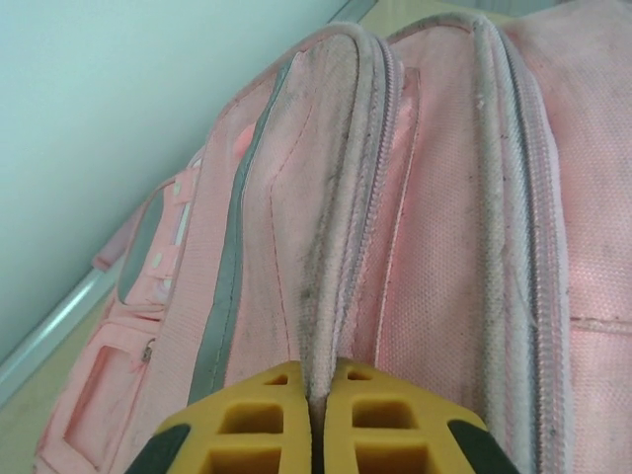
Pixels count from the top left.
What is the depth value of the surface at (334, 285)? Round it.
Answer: About 8 cm
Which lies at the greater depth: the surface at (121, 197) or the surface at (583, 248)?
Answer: The surface at (121, 197)
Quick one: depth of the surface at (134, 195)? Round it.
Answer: About 48 cm
